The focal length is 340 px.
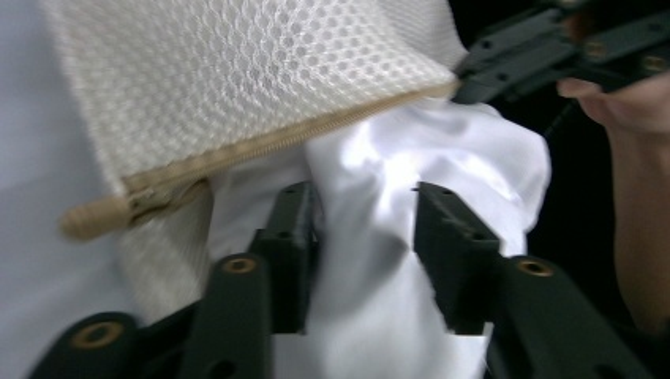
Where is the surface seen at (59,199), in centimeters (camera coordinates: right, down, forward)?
(-10.3, 0.4, 12.7)

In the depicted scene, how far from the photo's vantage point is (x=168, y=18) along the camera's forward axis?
11.3 cm

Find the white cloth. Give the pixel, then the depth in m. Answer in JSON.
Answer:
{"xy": [372, 285], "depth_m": 0.101}

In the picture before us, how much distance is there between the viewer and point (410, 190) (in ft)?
0.391

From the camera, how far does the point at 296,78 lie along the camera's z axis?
0.398ft

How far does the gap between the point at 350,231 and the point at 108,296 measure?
3.92 inches

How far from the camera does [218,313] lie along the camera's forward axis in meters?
0.057

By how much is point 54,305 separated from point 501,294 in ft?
0.470

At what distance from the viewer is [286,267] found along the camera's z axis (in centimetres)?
7.8

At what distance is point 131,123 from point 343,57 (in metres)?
0.075

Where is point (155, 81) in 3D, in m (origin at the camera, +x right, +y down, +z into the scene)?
(-0.059, -0.036, 0.111)

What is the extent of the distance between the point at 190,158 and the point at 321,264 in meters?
0.054

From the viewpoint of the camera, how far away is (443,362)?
0.320 feet

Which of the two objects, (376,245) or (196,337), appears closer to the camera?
(196,337)

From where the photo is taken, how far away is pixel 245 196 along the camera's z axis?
13.0 cm

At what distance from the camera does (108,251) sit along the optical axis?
13.4 centimetres

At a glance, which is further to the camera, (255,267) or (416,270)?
(416,270)

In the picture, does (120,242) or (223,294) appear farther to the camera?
(120,242)
